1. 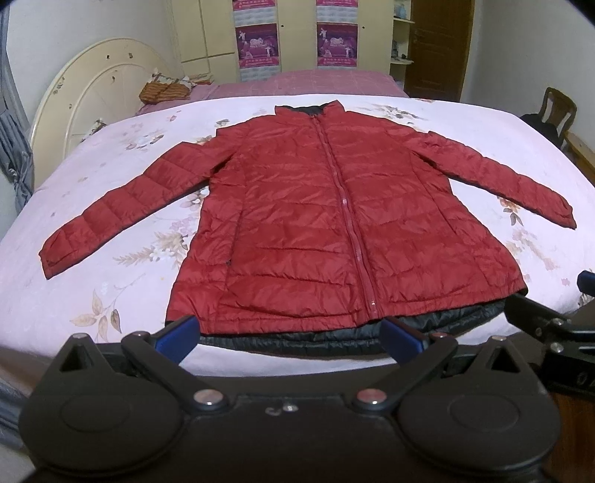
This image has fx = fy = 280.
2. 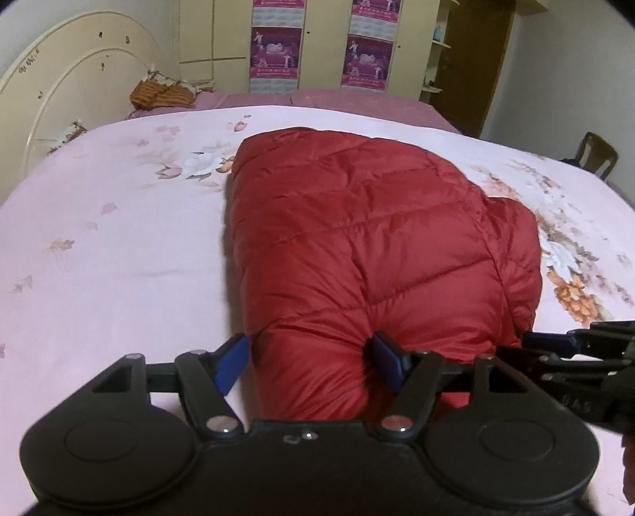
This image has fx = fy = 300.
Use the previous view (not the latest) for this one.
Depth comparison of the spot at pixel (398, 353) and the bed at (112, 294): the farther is the bed at (112, 294).
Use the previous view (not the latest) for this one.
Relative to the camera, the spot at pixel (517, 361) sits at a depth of 6.3cm.
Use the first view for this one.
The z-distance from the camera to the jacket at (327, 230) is 36.4cm.
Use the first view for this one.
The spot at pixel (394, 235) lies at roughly 35.8cm from the camera.
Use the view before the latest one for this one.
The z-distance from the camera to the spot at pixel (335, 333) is 27.8cm.
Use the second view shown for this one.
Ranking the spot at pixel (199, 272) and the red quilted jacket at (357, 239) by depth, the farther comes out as the spot at pixel (199, 272).
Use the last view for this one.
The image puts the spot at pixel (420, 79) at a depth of 208.5cm.
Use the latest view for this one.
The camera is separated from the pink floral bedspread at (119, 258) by 22.7cm.
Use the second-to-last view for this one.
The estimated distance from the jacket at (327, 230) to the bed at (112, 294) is 31.8cm.
